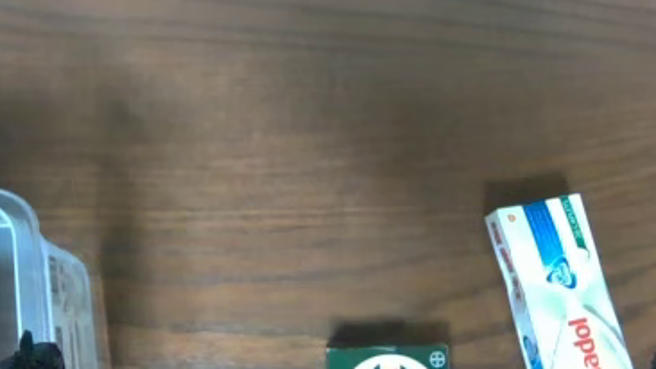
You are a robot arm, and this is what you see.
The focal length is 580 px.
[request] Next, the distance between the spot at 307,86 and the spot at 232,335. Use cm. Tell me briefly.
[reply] The estimated distance from the spot at 232,335 to the spot at 307,86 is 15.3 cm.
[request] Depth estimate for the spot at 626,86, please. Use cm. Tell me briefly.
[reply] The estimated depth of the spot at 626,86 from the camera is 37.0 cm.
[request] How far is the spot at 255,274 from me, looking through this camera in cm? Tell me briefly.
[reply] The spot at 255,274 has a depth from the camera of 32.7 cm.
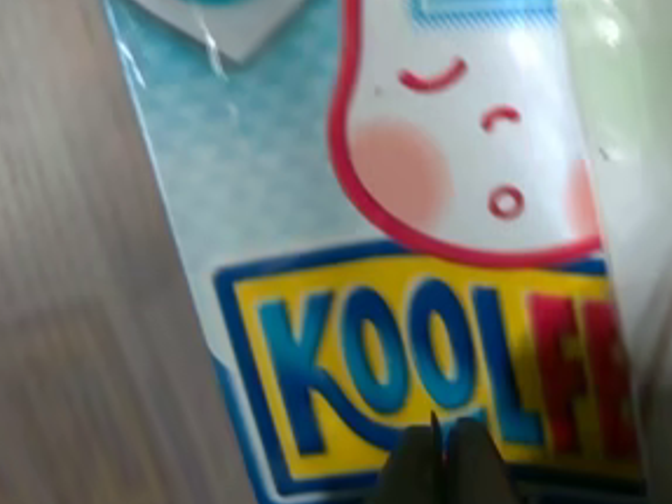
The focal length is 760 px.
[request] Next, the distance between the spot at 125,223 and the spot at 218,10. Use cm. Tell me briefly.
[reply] The estimated distance from the spot at 218,10 to the spot at 125,223 is 5.7 cm.
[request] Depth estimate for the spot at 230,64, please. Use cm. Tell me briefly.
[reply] The estimated depth of the spot at 230,64 from the camera is 10.7 cm.
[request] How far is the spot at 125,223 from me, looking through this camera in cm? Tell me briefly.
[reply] The spot at 125,223 has a depth from the camera of 14.9 cm.
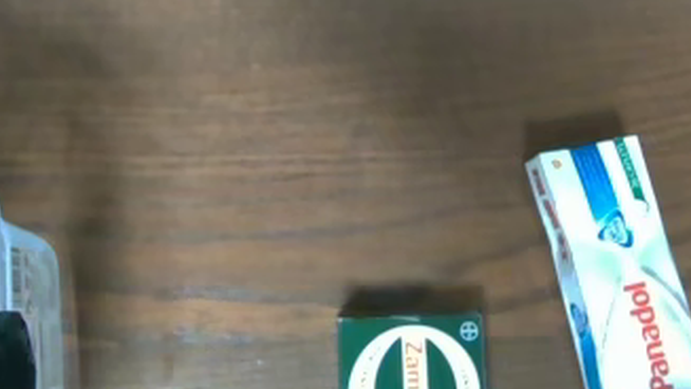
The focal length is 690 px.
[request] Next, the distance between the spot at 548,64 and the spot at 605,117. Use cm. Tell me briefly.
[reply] The estimated distance from the spot at 605,117 to the spot at 548,64 is 4.0 cm.
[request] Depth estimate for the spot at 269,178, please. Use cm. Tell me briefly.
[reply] The estimated depth of the spot at 269,178 from the camera is 33.4 cm.
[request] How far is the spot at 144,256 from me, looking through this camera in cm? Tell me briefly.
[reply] The spot at 144,256 has a depth from the camera of 32.5 cm.
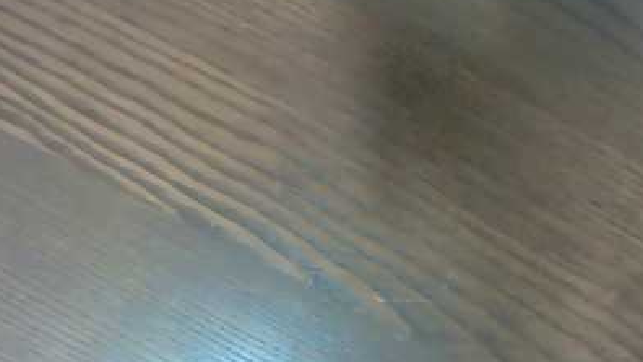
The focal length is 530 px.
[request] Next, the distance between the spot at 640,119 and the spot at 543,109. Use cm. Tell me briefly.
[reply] The estimated distance from the spot at 543,109 to the spot at 640,119 is 5.5 cm.
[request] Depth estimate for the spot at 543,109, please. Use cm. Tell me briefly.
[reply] The estimated depth of the spot at 543,109 from the camera is 28.3 cm.
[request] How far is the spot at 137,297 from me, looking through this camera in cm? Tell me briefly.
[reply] The spot at 137,297 has a depth from the camera of 29.1 cm.
